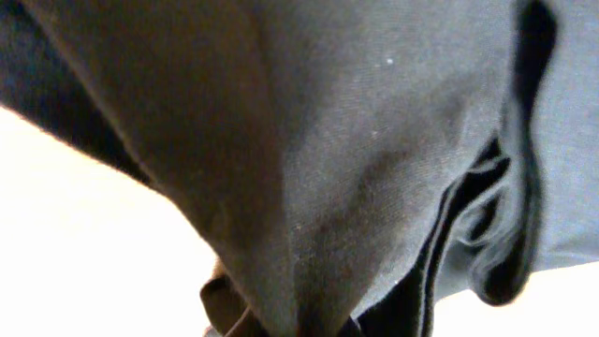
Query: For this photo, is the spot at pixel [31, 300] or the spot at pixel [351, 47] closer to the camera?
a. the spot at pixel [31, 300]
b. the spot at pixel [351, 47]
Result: b
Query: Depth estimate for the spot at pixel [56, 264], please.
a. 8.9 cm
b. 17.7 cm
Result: b
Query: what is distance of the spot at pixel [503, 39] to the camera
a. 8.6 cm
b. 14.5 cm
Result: b
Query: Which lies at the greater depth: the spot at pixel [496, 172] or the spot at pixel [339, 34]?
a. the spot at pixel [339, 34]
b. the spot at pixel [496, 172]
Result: b
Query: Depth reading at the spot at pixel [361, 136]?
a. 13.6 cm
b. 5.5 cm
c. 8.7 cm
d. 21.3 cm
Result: a
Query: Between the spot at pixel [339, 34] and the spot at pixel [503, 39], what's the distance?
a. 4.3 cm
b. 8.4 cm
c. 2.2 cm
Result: b
